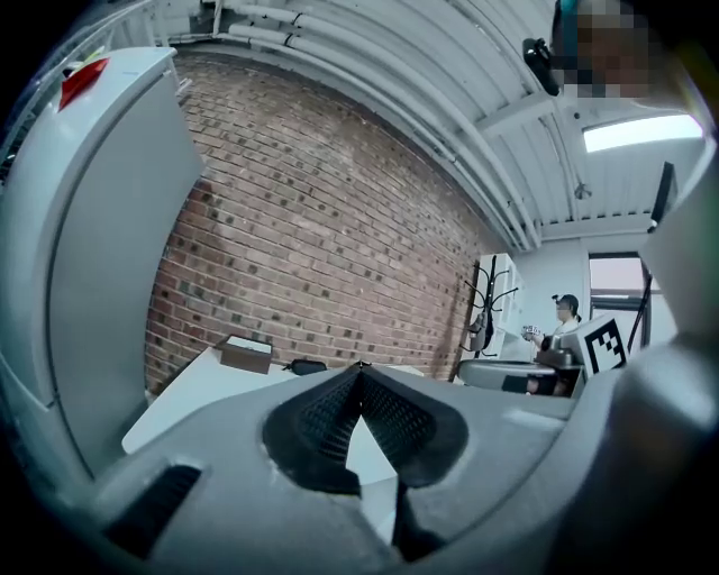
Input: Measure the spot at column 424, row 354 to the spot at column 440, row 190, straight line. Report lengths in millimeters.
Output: 1363mm
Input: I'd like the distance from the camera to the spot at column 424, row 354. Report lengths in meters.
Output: 1.188m
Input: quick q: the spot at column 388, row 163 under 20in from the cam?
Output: no
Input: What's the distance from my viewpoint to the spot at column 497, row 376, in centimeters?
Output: 13.1cm
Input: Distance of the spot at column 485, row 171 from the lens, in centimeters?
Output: 114.2cm
